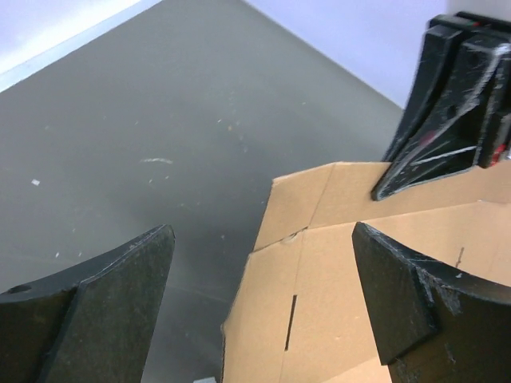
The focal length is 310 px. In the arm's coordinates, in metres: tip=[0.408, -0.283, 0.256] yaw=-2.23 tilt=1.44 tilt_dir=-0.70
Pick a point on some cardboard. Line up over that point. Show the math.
Cardboard: pixel (297, 327)
Going straight down, the gripper lands at: (198, 318)
Gap right in the image ~ 0.074 m
Gap up in the image ~ -0.019 m
Image right, in the arm's axes = (cos(yaw), sin(yaw)) = (cos(-2.23), sin(-2.23)) = (-0.612, -0.790)
Image up, in the arm's axes = (-sin(yaw), cos(yaw)) = (0.790, -0.612)
Move = gap right * image right + gap up * image up = 0.074 * (-0.612, -0.790) + (-0.019) * (0.790, -0.612) = (-0.060, -0.047) m
New position = tip + move = (0.408, -0.283) + (-0.060, -0.047) = (0.348, -0.330) m
Length of the move = sqrt((-0.060)**2 + (-0.047)**2) = 0.076 m
Lined up already (within 0.02 m)? 0.076 >= 0.02, so no
